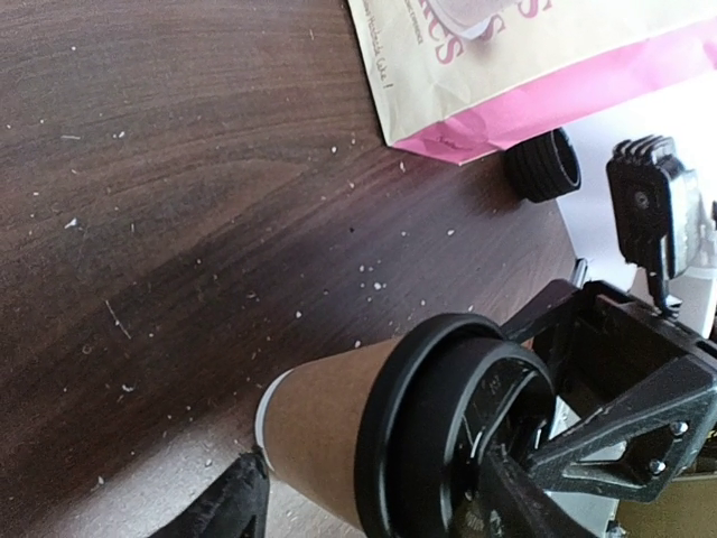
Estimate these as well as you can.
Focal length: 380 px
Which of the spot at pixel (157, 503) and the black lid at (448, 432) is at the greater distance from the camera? The spot at pixel (157, 503).
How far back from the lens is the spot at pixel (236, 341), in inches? 6.4 in.
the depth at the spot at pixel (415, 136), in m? 0.256 m.
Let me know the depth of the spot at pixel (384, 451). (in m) 0.090 m.
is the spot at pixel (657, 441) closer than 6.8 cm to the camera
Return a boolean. False
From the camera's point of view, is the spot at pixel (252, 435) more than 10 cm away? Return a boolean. True
